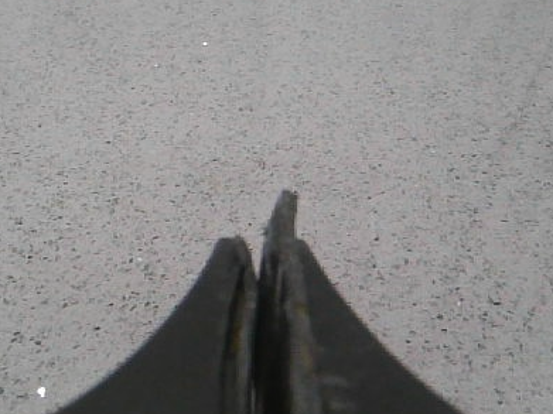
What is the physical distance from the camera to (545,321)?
0.326m

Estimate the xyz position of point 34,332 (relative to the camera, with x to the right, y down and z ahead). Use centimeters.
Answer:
(-10.6, 5.5, 31.2)

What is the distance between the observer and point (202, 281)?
0.106 metres

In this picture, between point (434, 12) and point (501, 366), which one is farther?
point (434, 12)

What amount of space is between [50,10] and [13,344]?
349mm

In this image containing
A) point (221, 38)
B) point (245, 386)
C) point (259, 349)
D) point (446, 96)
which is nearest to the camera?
point (245, 386)

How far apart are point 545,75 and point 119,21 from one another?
0.334 meters

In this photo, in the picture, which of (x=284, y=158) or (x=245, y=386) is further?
(x=284, y=158)

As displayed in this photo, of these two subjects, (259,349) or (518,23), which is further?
(518,23)

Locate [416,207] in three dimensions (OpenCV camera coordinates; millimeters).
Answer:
(77, 0, 384)

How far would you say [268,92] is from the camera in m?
0.475

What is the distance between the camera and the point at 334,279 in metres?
0.341

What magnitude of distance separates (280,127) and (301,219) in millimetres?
90

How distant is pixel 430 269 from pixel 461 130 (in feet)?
0.431

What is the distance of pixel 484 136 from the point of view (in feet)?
1.442

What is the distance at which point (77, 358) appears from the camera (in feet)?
0.993

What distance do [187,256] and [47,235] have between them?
0.244 ft

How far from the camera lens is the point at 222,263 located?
0.112 metres

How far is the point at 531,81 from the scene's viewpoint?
496mm

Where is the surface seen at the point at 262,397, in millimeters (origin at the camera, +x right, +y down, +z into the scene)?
(-2, 27, 104)

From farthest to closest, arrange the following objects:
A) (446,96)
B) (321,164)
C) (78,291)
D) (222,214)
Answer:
(446,96) → (321,164) → (222,214) → (78,291)

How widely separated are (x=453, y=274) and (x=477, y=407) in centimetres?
7.3

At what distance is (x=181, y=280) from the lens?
1.106 feet
